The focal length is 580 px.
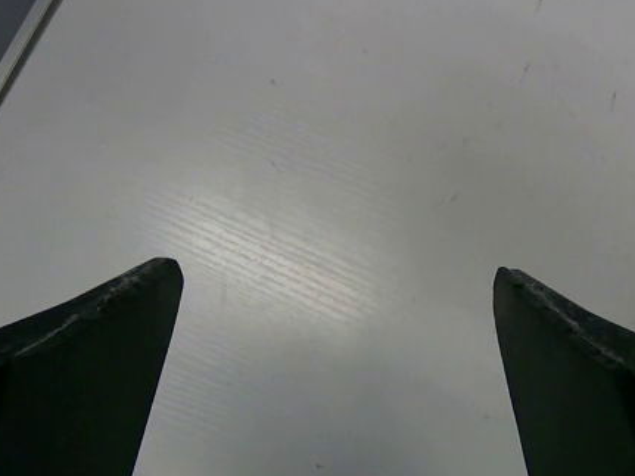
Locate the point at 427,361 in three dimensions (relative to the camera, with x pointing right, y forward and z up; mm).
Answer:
(68, 352, -75)

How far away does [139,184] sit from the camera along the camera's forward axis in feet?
1.203

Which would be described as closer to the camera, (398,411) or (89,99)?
(398,411)

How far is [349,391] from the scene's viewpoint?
1.147ft

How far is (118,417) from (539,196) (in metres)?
0.316

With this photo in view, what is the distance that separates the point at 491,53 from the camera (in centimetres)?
38.3

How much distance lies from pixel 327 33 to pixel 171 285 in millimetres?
279

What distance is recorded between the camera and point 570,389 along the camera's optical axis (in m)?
0.094

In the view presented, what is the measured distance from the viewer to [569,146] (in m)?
0.374

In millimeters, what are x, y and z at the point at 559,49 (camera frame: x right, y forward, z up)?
(168, 384, 131)

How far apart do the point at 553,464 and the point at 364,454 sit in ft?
0.843

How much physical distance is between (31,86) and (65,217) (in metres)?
0.090

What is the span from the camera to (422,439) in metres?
0.346

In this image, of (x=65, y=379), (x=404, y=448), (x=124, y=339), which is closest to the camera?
(x=65, y=379)

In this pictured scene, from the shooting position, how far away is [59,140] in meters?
0.371

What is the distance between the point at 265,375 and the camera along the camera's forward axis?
1.150 feet

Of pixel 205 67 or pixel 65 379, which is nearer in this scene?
pixel 65 379

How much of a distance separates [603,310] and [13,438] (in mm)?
354

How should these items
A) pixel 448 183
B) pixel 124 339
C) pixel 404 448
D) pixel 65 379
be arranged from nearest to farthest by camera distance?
pixel 65 379
pixel 124 339
pixel 404 448
pixel 448 183

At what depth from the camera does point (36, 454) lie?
9.0 centimetres

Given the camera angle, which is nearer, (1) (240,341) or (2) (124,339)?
(2) (124,339)

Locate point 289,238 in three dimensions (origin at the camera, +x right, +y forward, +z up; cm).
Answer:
(-1.7, 36.3, 0.0)

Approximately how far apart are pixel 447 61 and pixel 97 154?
0.771 feet
